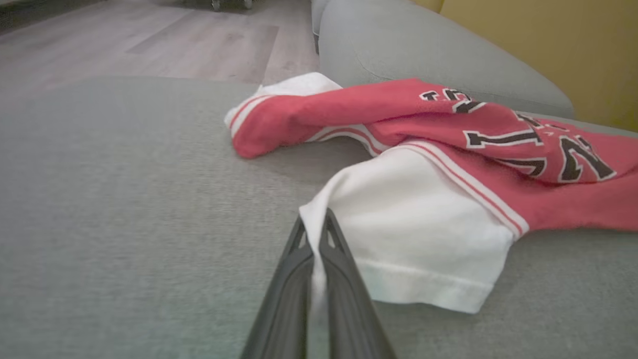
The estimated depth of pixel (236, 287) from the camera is 5 in.
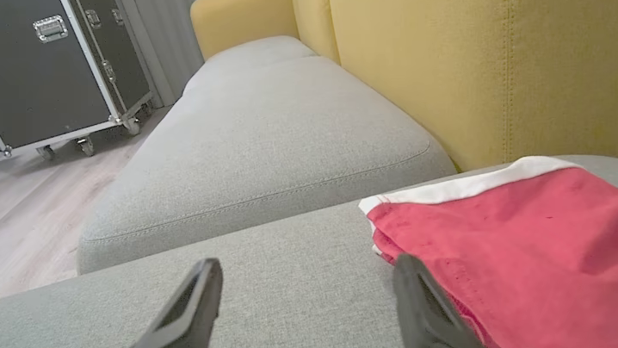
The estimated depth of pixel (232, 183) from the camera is 23 in.
